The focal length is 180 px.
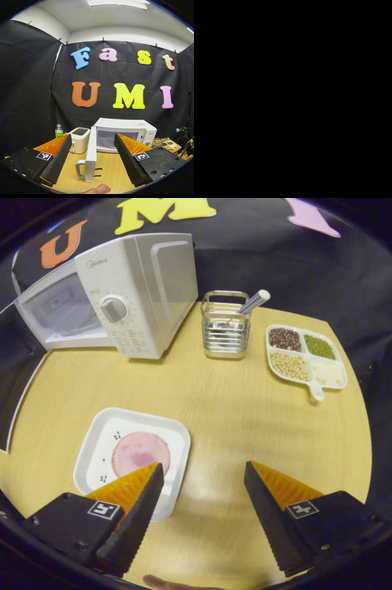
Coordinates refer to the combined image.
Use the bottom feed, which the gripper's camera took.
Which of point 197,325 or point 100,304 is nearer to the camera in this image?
point 100,304

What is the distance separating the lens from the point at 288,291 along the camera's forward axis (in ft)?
1.426

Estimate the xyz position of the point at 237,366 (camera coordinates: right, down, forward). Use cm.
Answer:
(7.1, -5.4, 28.9)

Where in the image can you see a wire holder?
(224,328)

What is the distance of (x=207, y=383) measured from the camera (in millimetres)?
274

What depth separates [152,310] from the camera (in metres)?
0.231

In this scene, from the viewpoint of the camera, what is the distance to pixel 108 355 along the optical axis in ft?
1.133

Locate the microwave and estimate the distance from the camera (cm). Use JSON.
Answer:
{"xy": [142, 291], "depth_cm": 18.8}

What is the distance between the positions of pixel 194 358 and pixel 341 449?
1.003 feet

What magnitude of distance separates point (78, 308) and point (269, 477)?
650 millimetres

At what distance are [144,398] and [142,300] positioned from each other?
0.168 m

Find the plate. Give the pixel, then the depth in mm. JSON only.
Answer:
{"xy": [95, 445], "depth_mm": 222}

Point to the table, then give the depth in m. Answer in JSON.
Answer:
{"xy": [230, 416], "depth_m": 0.237}

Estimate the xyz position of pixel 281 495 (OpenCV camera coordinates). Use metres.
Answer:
(0.052, 0.070, 0.081)

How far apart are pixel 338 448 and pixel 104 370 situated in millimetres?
446

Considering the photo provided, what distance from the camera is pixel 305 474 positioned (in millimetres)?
174

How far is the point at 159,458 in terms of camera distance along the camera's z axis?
0.665ft

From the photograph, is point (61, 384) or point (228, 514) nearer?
point (228, 514)

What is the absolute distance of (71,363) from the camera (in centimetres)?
35.2

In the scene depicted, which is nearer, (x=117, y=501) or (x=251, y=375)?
(x=117, y=501)

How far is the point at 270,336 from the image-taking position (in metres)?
0.319
